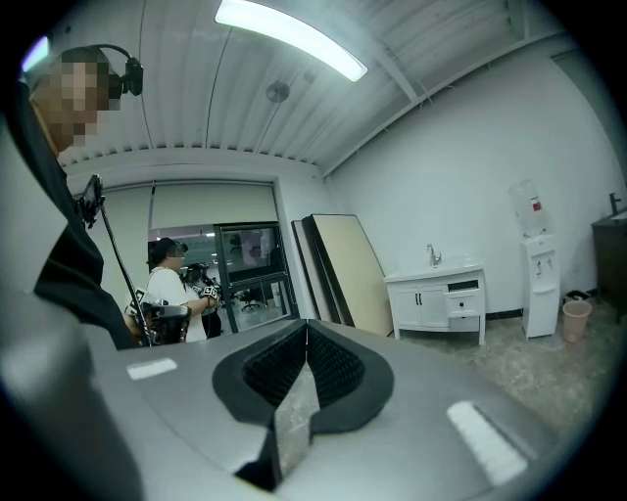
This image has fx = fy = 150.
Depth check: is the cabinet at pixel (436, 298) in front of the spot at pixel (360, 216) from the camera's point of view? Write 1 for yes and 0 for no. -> 1
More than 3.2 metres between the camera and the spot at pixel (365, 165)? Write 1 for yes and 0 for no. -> 0
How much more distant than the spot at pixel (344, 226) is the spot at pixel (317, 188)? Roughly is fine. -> 0.5 metres.
